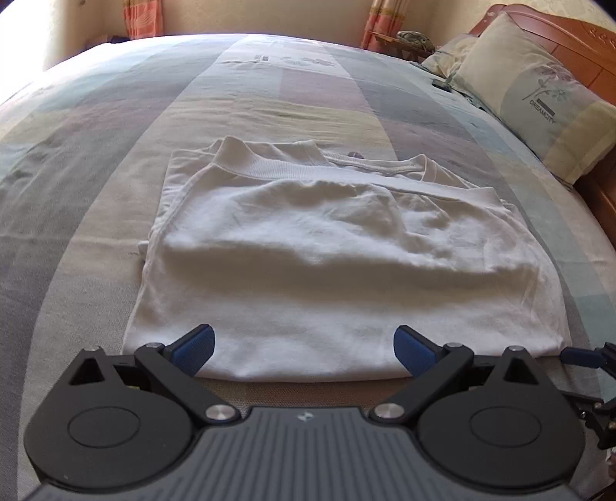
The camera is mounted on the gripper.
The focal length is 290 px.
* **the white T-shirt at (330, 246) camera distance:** 22.1cm.
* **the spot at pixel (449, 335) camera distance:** 20.1cm.
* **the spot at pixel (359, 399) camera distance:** 16.4cm.
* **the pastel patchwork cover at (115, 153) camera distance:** 27.6cm.
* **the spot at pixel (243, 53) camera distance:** 64.2cm.
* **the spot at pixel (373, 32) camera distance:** 143.5cm.
